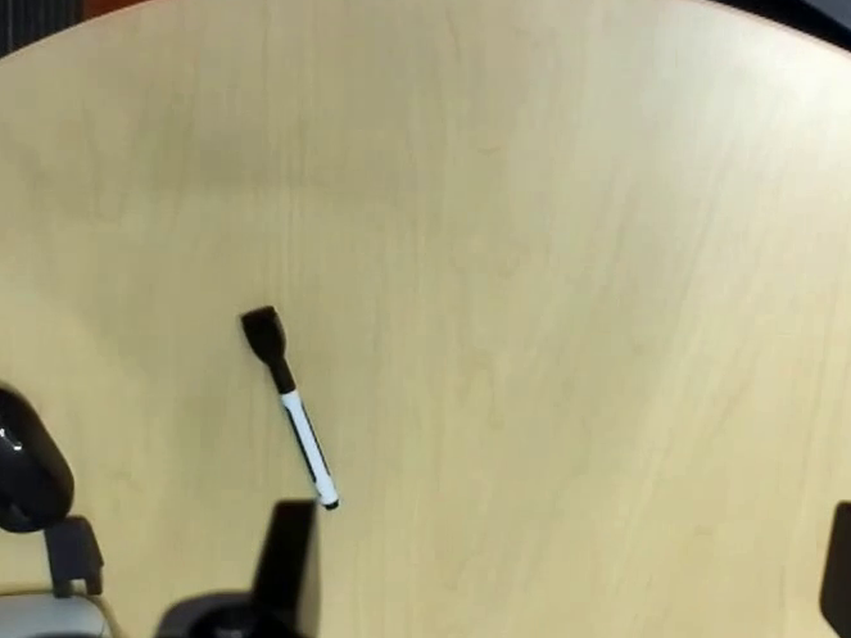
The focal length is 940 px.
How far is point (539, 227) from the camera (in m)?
0.48
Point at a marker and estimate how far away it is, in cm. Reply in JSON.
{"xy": [262, 326], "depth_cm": 50.1}
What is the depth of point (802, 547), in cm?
53.8
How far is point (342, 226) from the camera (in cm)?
48.3
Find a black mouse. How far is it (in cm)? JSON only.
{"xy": [0, 457], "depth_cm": 51.6}
